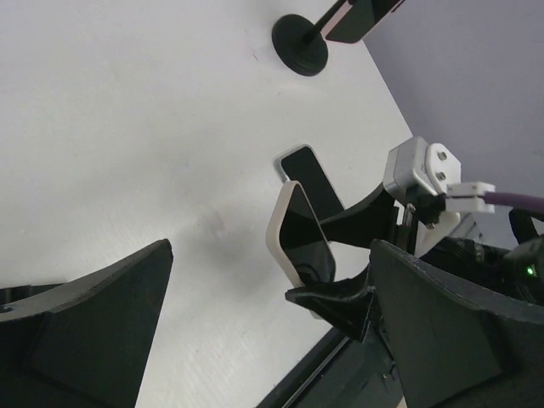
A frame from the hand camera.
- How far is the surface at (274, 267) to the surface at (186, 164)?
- about 18.1 centimetres
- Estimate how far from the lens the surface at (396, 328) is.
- about 11.8 centimetres
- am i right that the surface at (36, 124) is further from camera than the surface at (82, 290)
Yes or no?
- yes
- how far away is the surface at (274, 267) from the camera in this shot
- about 46.0 centimetres
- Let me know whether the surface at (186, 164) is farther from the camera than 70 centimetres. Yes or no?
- no
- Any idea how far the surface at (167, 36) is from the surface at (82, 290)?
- about 45.7 centimetres
